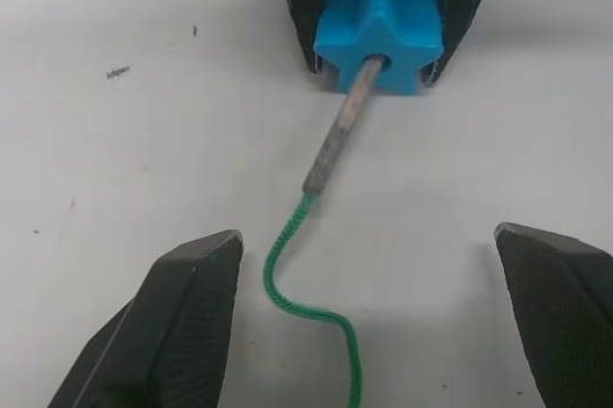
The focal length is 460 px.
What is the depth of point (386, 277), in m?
0.10
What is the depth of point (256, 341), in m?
0.10
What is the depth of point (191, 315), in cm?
6.9
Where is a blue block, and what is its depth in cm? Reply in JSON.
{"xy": [381, 11], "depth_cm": 10.4}
